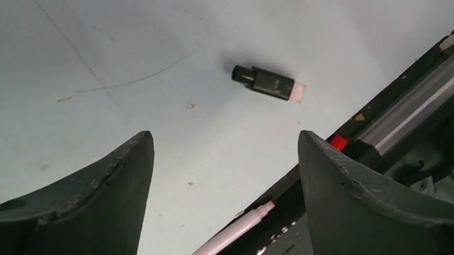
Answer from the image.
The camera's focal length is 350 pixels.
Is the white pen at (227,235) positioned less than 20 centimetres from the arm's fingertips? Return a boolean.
True
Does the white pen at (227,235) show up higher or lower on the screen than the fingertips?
Lower
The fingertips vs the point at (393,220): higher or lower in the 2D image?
Higher
